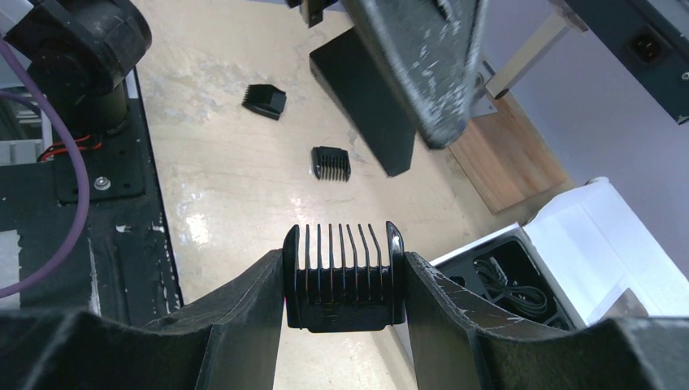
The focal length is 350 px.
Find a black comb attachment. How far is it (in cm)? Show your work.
Position in the image: (331, 158)
Opposite edges: (313, 163), (349, 163)
Span in pixels = 349 - 313 = 36 px
True span ≈ 5.0 cm
Depth = focal length · true span / span in pixels = 350 · 5.0 / 36 = 48.6 cm
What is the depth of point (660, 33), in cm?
29.1
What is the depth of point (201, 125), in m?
0.425
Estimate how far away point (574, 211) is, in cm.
55.8
